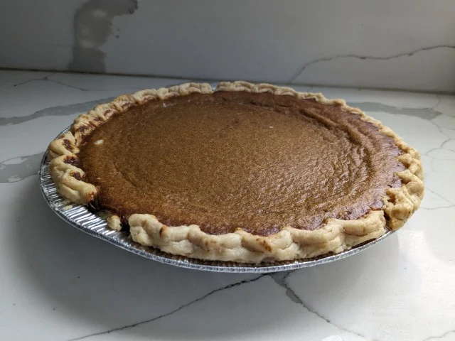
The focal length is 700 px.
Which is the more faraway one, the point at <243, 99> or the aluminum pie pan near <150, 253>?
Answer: The point at <243, 99> is more distant.
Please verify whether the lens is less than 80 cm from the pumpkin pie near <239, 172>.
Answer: Yes
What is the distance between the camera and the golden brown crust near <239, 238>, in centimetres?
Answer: Roughly 41.2 cm from the viewpoint.
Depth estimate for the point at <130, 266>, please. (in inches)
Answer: It's 17.8 in away.
